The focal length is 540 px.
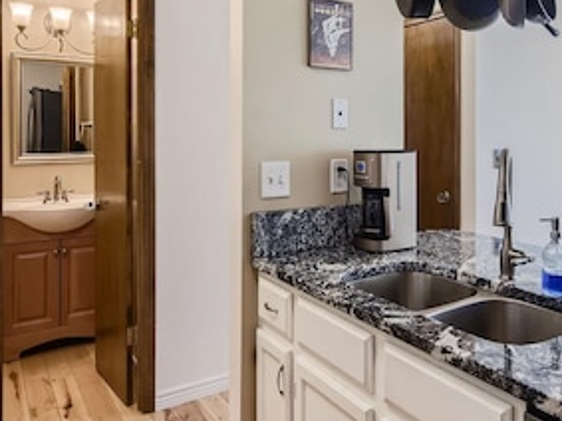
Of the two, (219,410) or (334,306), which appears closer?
(334,306)

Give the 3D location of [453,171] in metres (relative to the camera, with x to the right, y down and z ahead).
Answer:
(1.05, -0.24, 3.12)

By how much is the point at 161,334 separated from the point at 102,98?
4.17ft

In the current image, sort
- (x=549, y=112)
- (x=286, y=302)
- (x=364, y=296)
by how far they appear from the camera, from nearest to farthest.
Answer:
(x=364, y=296) < (x=286, y=302) < (x=549, y=112)

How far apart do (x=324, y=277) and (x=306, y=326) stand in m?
0.15

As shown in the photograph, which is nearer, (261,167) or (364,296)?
(364,296)

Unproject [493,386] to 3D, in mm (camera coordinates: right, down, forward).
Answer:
(393, 315, 987)

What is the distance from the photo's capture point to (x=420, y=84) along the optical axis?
131 inches

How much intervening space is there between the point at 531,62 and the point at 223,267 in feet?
7.48

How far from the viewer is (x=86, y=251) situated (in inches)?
139

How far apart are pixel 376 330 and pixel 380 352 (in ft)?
0.16

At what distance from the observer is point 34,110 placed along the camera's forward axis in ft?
12.4

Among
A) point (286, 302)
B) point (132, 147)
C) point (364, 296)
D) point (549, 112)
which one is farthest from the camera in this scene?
point (549, 112)

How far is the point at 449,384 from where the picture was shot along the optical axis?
1.09 meters

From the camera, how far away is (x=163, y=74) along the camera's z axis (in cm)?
259

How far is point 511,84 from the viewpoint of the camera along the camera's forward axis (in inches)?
124

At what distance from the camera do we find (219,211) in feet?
9.21

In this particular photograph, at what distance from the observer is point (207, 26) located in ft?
8.69

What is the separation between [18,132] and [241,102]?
2.51 m

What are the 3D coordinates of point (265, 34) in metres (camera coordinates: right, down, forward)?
(-0.05, -0.61, 1.81)

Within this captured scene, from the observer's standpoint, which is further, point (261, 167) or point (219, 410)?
point (219, 410)

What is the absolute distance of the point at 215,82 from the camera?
2.70 m

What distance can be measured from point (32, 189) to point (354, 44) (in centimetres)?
272
